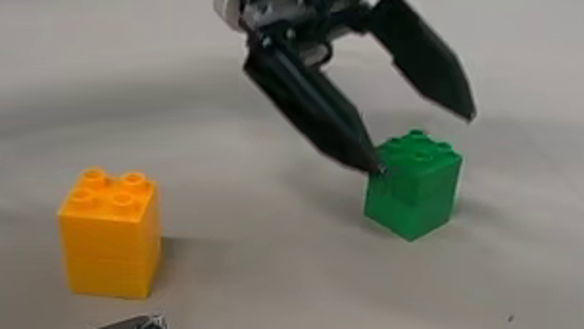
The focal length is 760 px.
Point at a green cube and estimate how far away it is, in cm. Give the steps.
Position in the image: (410, 199)
Opposite edges: (399, 233), (428, 137)
Span in the image = sqrt((428 - 399)^2 + (233 - 137)^2) = 100 px
Physical span ≈ 4.8 cm
Depth = focal length * physical span / span in the image = 760 * 4.8 / 100 = 36.5 cm
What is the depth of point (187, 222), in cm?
34.7
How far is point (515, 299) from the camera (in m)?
0.333
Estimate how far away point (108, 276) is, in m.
0.293
